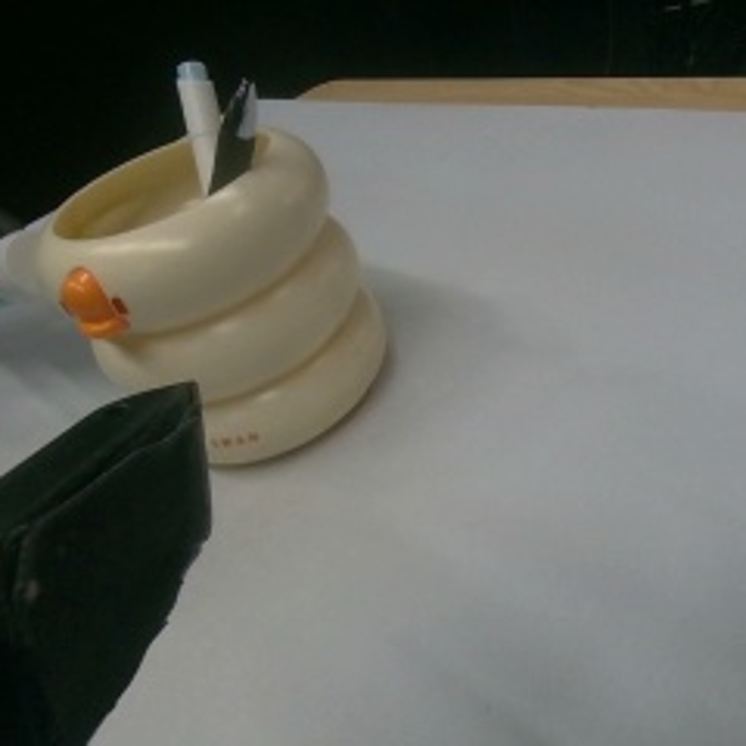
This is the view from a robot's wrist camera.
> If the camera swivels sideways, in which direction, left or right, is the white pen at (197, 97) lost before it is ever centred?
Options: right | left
right
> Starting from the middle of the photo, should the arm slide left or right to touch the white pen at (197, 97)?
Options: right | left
left
